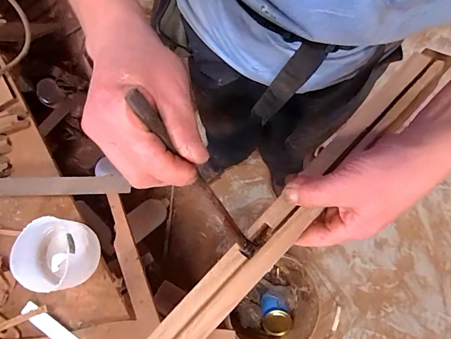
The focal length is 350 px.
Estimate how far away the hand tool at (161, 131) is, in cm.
25.8
